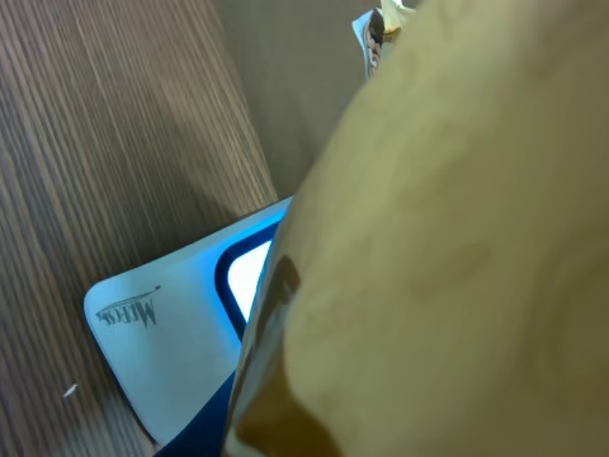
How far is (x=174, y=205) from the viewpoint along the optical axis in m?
0.25

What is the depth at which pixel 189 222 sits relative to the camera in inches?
9.90

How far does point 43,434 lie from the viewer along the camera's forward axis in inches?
6.69

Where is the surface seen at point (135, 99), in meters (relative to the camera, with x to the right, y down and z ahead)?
(-0.097, -0.074, 0.243)

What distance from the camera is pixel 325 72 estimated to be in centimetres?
29.4

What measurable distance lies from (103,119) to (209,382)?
0.15 metres

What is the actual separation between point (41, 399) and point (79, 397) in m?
0.01

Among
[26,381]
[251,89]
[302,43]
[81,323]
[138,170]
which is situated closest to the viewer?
[26,381]

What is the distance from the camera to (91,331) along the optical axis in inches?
7.50

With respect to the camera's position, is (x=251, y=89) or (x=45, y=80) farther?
(x=251, y=89)

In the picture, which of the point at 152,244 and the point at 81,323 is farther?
the point at 152,244

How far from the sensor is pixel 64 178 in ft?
0.66

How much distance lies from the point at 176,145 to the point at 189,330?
13.1cm

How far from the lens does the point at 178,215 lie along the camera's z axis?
0.25 m

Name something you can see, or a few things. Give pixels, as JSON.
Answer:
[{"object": "packet", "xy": [524, 216]}]

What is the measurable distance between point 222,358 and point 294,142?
0.622ft

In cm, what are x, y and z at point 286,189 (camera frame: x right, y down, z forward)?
(-1.4, -3.0, 32.4)

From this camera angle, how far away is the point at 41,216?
7.45 inches
